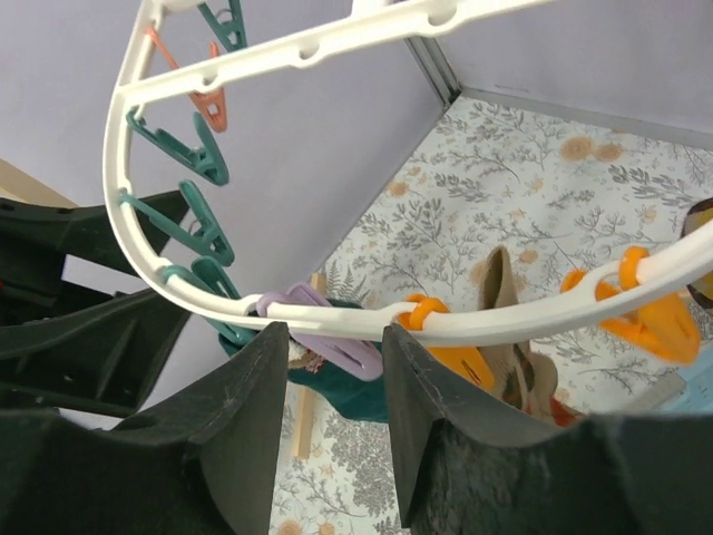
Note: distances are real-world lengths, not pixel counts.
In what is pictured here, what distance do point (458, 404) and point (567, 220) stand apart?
562 mm

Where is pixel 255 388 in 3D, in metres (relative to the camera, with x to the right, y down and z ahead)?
(-0.019, 0.023, 0.091)

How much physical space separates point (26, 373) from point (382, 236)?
0.556 m

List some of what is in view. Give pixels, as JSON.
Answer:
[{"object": "lilac clip", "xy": [301, 300]}]

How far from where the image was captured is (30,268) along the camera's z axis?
28.1cm

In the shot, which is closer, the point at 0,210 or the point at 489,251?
the point at 0,210

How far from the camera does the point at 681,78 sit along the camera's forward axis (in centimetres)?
52.2

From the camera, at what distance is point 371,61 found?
736mm

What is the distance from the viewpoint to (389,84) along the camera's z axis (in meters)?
0.774

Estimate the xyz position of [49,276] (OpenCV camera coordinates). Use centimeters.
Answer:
(-18.9, 0.6, 28.7)

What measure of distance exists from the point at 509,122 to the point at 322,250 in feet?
1.167

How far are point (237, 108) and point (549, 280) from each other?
45.0 centimetres

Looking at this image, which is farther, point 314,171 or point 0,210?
point 314,171

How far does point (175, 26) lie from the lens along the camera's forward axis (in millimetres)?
545

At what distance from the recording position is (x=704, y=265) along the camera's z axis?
125 millimetres

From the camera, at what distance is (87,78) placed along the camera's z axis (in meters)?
0.521

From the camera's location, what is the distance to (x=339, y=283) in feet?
2.415

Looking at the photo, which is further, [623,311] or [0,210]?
[0,210]
